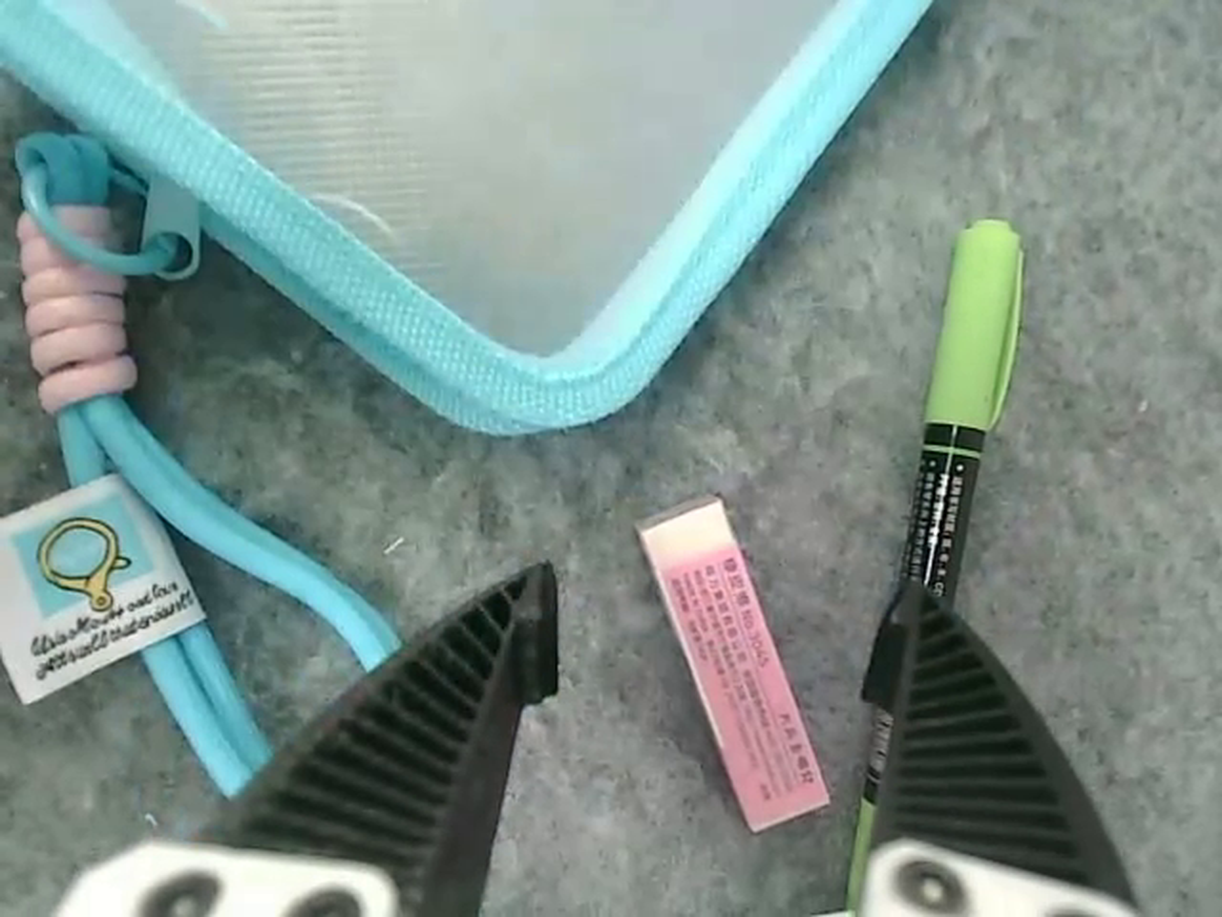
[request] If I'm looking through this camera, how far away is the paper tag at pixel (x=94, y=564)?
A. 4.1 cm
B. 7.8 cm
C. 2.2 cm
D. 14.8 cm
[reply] D.
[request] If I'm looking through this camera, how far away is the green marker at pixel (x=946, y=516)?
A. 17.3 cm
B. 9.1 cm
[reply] A.
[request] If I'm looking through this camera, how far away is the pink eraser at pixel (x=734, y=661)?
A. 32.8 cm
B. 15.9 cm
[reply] B.
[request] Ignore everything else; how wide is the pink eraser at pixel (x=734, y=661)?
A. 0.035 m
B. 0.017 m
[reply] B.
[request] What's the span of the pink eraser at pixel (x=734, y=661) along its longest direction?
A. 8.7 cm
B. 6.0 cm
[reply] B.
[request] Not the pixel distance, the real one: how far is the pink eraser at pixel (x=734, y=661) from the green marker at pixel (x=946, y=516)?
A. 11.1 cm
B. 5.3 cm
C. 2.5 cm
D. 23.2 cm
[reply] B.
